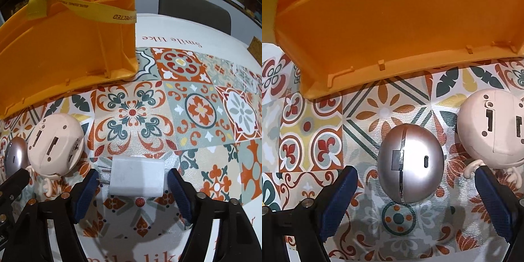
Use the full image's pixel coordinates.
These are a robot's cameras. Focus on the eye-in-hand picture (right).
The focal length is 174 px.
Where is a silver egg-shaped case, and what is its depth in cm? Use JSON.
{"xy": [410, 162], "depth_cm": 12.2}
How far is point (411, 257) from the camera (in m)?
0.12
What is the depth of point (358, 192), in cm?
14.3
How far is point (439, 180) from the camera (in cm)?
12.6
